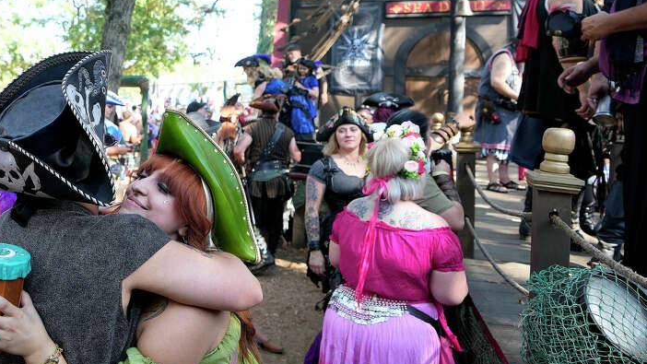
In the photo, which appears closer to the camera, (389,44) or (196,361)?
(196,361)

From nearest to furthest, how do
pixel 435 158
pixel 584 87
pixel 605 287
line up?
pixel 605 287 < pixel 584 87 < pixel 435 158

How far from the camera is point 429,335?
2891 mm

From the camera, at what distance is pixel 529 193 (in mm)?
4826

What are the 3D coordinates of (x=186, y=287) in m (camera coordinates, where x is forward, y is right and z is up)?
(1.34, -0.35, -0.27)

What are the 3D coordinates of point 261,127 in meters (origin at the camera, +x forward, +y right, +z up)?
(7.09, -0.84, 0.73)

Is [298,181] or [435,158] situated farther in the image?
[298,181]

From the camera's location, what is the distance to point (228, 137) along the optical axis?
753 cm

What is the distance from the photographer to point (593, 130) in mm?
4115

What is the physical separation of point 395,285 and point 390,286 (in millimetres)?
33

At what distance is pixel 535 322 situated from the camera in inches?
70.0

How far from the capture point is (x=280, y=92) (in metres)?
7.42

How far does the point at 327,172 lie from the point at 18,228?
3405 mm

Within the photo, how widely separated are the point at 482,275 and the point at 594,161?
49.4 inches

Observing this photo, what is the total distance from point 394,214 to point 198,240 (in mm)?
1596

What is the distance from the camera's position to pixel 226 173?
1.63 metres

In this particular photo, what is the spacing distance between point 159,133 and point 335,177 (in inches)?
120

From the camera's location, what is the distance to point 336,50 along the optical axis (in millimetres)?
15563

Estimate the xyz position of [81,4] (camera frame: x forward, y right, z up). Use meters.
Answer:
(21.89, -10.03, 7.38)

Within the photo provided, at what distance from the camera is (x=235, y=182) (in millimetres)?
1639

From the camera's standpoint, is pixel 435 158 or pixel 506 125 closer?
pixel 435 158

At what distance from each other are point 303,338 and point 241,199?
4.25m

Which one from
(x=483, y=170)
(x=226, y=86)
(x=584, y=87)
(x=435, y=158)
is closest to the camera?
(x=584, y=87)
